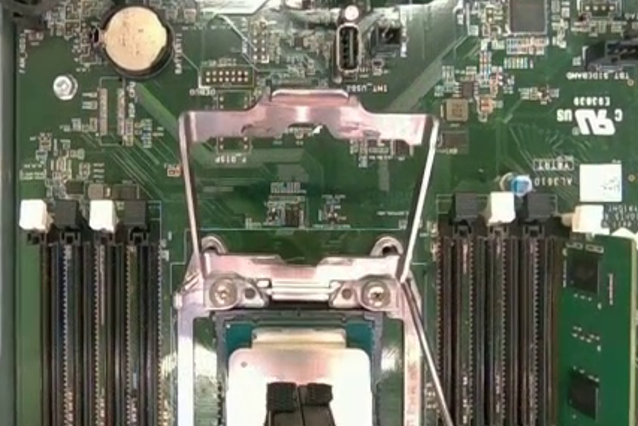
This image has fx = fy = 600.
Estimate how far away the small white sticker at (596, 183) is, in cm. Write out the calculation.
Real size: about 1.3 cm
Endpoints: (580, 183), (620, 183)
Size in the image = 620 - 580 = 40 px
Distance = focal length * real size / size in the image = 600 * 1.3 / 40 = 19.5 cm
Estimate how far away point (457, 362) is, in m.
0.182
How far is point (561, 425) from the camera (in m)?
0.175
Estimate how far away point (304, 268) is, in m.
0.180
